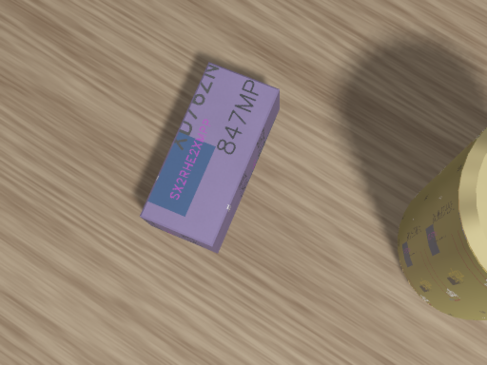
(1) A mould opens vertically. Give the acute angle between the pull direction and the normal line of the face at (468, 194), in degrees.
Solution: 45 deg
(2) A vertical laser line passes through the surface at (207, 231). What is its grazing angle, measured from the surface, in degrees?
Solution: 90 deg
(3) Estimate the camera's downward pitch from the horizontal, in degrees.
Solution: 78 deg
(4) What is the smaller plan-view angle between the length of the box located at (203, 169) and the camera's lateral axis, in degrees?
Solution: 67 deg
